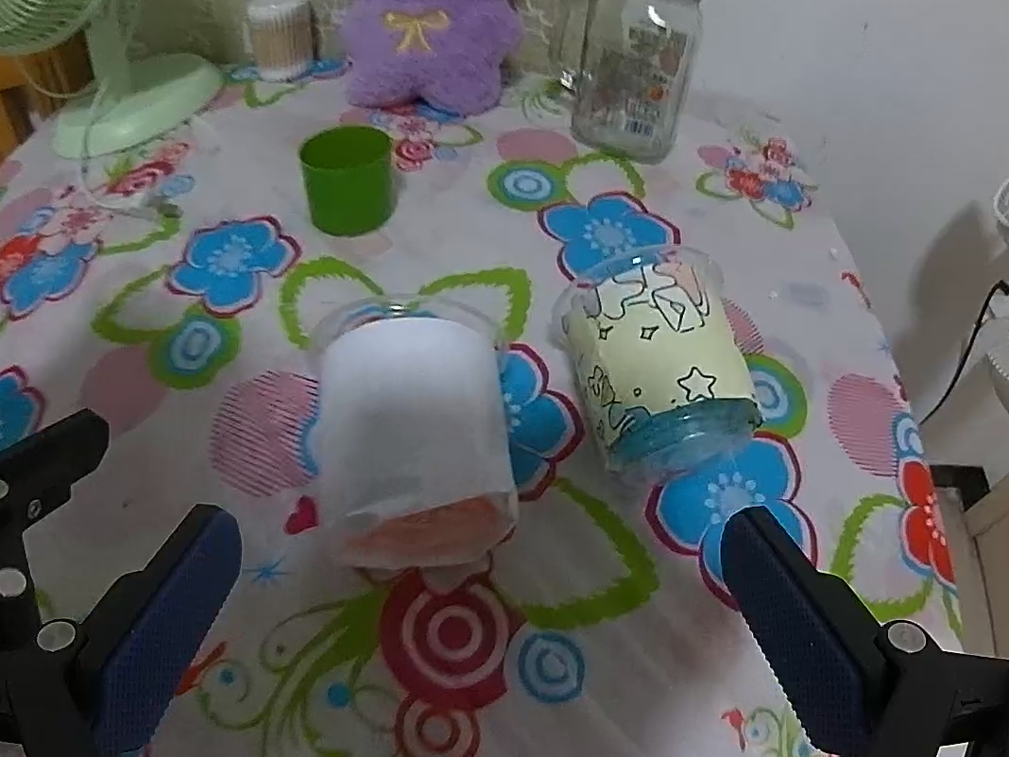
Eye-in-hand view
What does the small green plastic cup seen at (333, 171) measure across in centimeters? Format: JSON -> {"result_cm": 5}
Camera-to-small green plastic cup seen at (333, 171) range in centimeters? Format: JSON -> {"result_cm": 29}
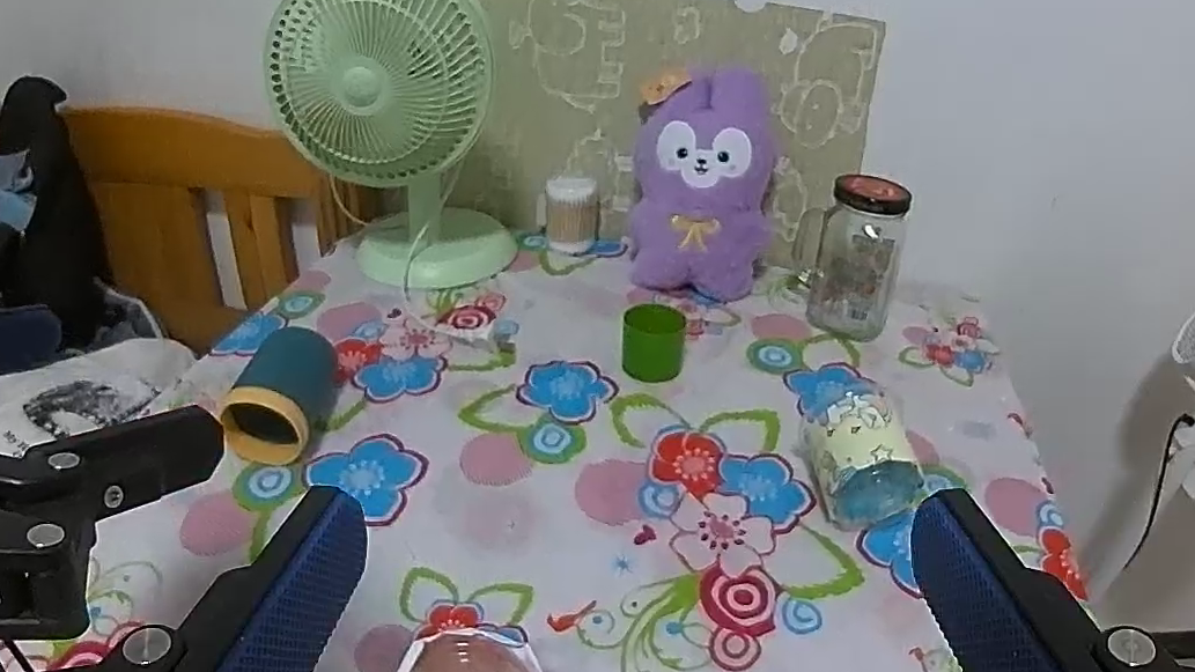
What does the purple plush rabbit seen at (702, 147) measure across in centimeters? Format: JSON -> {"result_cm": 13}
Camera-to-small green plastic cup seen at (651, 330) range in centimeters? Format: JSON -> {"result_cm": 60}
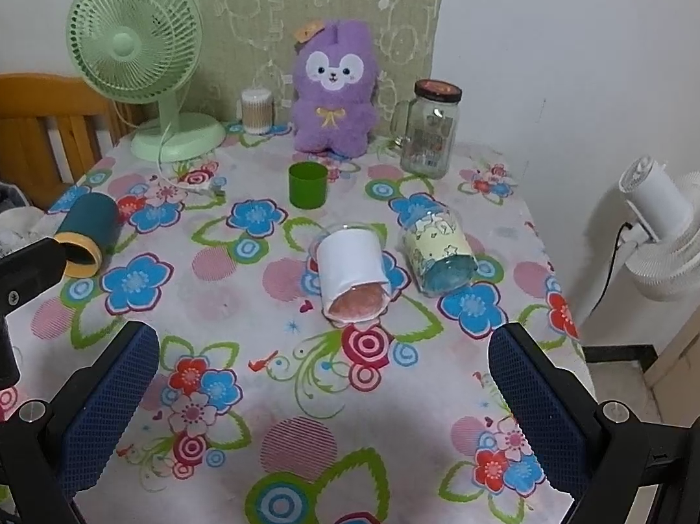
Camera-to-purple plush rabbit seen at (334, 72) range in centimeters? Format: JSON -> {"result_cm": 60}
